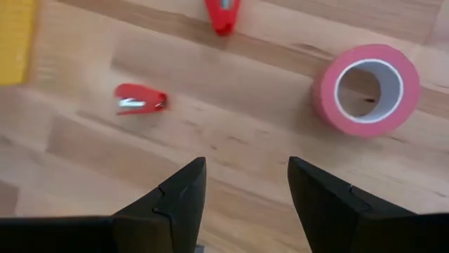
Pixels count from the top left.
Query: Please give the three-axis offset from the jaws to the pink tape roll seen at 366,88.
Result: 0.092 m to the right, 0.024 m up and 0.072 m forward.
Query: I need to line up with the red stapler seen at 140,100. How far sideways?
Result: 0.081 m to the left.
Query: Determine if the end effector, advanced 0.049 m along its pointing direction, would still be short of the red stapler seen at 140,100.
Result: Yep.
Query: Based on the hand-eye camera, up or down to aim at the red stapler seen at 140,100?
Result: Up.
